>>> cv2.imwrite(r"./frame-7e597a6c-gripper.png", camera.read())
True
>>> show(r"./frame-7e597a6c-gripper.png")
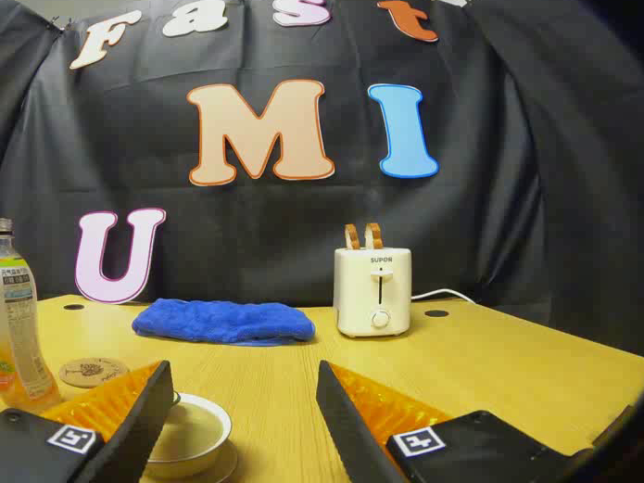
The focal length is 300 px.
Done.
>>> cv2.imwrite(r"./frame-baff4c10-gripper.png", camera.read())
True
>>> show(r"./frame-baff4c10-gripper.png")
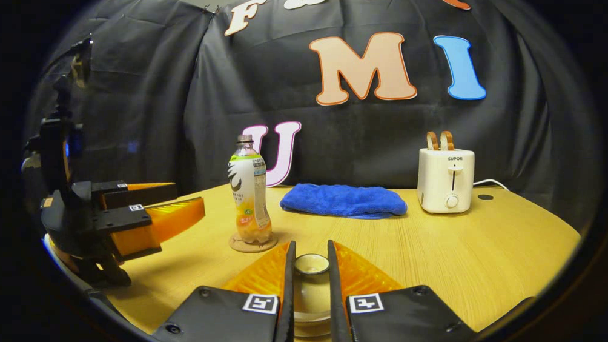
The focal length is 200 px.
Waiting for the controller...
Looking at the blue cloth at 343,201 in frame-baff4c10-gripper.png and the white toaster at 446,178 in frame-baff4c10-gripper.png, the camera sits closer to the white toaster.
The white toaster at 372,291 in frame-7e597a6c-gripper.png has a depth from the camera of 0.478 metres.
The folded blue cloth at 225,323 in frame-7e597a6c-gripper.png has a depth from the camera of 0.490 metres.
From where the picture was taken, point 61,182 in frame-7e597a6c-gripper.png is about 0.634 metres away.
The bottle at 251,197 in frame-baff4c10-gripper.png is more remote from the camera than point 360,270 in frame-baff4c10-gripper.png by 0.200 metres.
